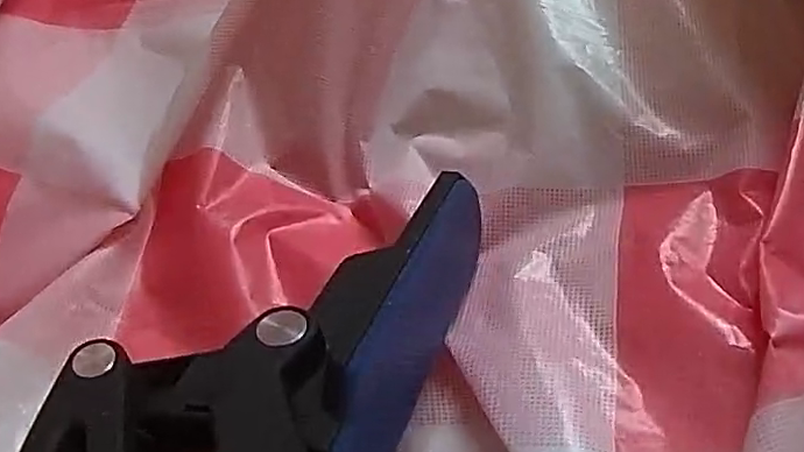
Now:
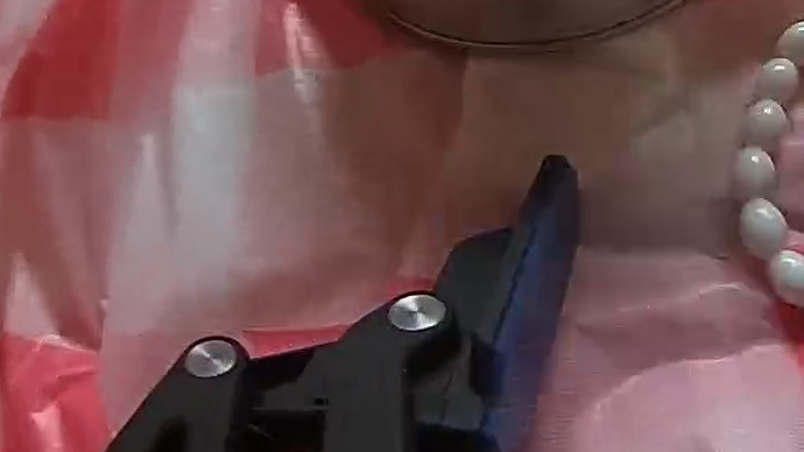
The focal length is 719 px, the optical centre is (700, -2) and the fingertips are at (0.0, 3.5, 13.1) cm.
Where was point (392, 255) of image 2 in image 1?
[778, 122]
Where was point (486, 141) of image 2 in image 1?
out of view
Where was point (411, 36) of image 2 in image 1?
out of view
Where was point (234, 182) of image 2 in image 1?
[597, 43]
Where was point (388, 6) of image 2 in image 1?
out of view
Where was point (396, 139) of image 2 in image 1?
[773, 27]
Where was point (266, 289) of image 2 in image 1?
[634, 143]
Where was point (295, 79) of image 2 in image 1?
out of view
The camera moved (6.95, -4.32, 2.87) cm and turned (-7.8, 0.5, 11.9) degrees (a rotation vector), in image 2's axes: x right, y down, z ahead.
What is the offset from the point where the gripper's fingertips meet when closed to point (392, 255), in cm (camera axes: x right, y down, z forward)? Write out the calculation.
In image 1: (778, 122)
Lens distortion: too large to triangulate
Depth ≈ 11.2 cm
Right of the camera ≈ -5.4 cm
Down from the camera ≈ 4.5 cm
Offset = (right, down, depth) − fingertips = (-5.4, 4.5, 11.2) − (0.0, 3.5, 13.1) = (-5.4, 1.0, -1.9) cm
If I closed now, would that point be between the fingertips? no
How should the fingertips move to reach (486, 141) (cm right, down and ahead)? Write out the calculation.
In image 1: out of view, so can't triangulate
Depth ≈ 12.5 cm
Right of the camera ≈ -3.9 cm
Down from the camera ≈ 2.6 cm
Offset = (right, down, depth) − fingertips = (-3.9, 2.6, 12.5) − (0.0, 3.5, 13.1) = (-3.9, -0.9, -0.6) cm
If I closed now, would that point be between the fingertips? maybe
